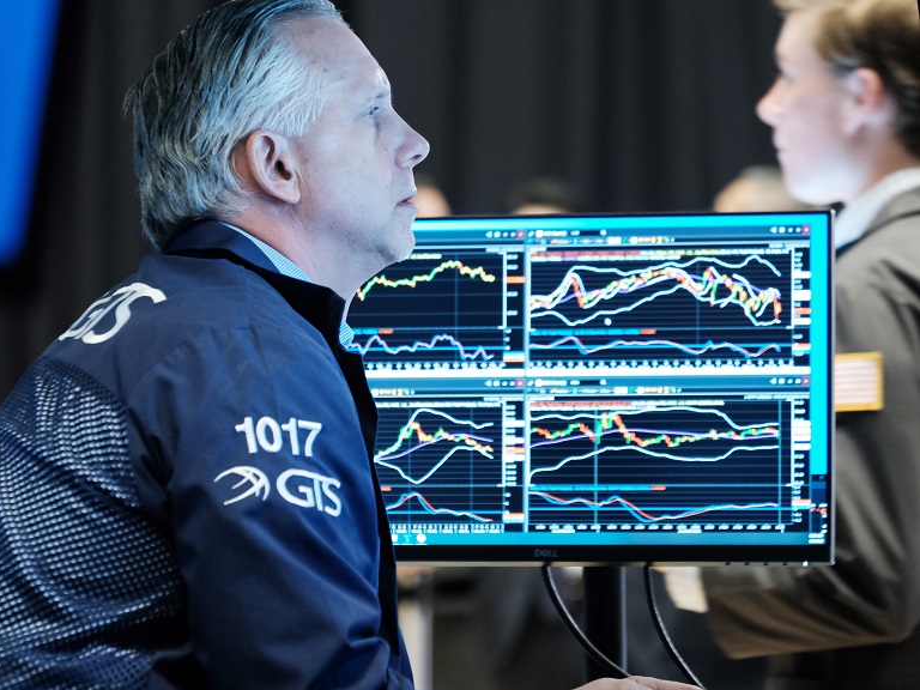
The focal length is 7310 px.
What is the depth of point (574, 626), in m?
6.71
